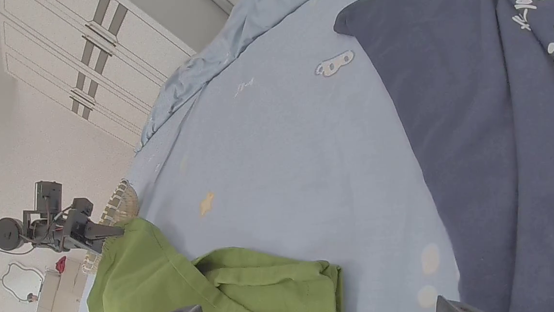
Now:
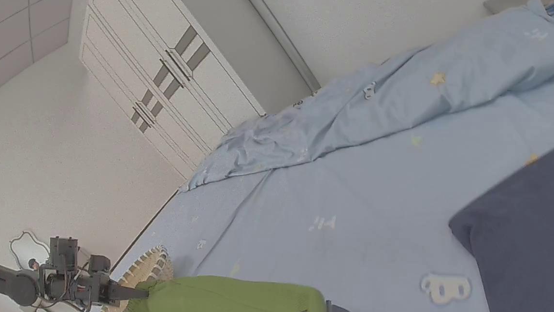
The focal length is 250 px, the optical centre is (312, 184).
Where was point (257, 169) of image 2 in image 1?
[194, 91]
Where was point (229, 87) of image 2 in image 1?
[155, 39]
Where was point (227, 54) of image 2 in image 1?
[146, 8]
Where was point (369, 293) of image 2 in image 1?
[279, 100]
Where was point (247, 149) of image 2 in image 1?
[181, 80]
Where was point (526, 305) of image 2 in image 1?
[395, 37]
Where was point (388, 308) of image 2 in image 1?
[293, 99]
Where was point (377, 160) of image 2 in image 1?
[285, 28]
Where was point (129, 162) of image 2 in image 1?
[83, 154]
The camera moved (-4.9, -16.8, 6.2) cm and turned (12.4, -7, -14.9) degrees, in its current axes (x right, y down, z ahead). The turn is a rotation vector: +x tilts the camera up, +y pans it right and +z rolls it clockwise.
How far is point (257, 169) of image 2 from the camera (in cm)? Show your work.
Match in image 1: (194, 91)
Lens distortion: too large to triangulate
Depth ≈ 79.6 cm
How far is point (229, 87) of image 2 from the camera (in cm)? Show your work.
Match in image 1: (155, 39)
Lens distortion: too large to triangulate
Depth ≈ 134.6 cm
